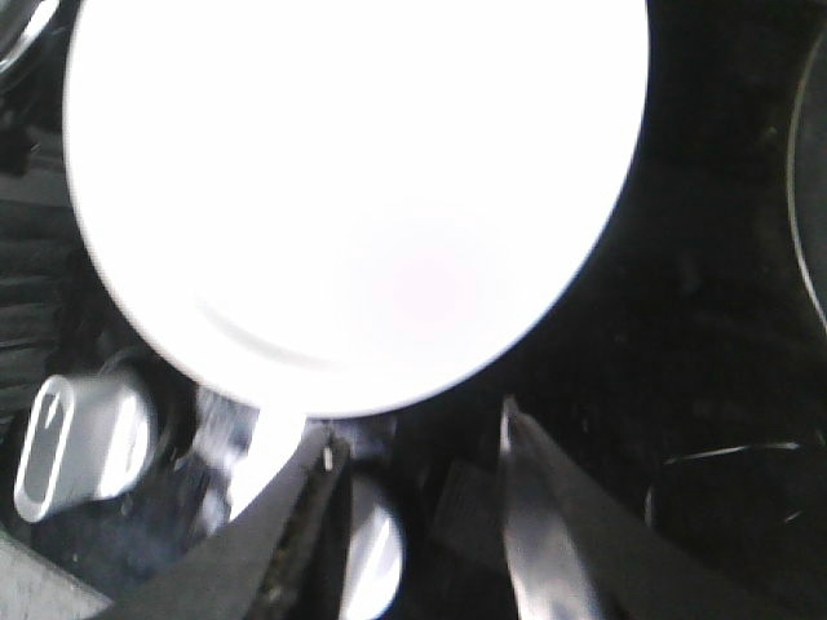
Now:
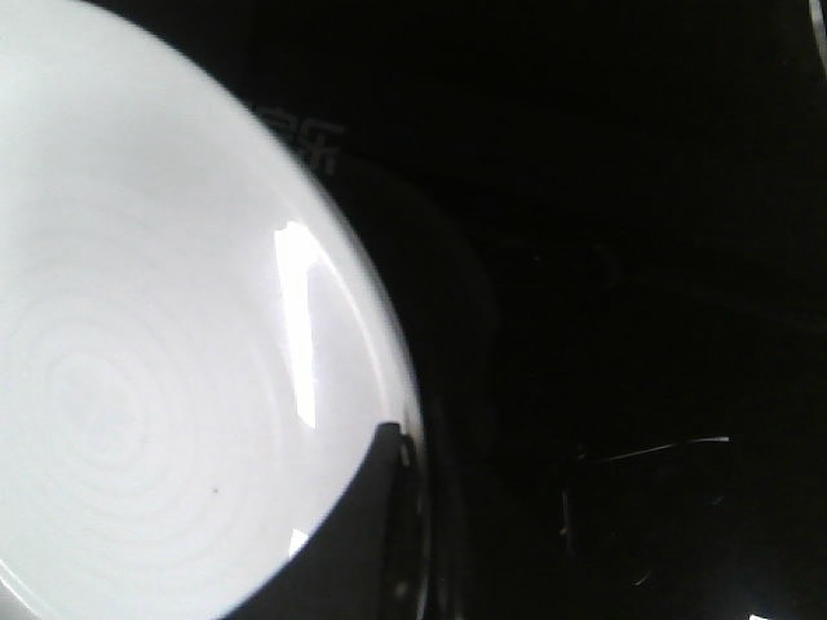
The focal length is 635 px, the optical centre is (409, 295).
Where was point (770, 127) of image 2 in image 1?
[748, 321]
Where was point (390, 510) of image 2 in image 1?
on the gripper
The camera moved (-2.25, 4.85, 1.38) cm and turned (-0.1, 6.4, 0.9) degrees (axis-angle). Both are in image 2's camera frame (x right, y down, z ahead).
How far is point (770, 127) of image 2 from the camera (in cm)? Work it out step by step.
In image 1: (748, 321)
Lens distortion: small
Corrected for the turn = (748, 321) rotated by (0.1, -6.4, -0.9) degrees = (662, 314)
Parallax in y = 314 - 127 = 187 px
Pixels from centre = 314 - 295 = 19 px
Depth = (focal length * move down - pixels from centre * move ahead) / parallax = (635 * 4.85 - 19 * 1.38) / 187 = (3079.75 - 26.22) / 187 = 3053.53 / 187 = 16.3 cm
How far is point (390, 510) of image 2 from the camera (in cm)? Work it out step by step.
In image 1: it moves with the camera, so can't triangulate
Estimated depth ~ 8.3 cm
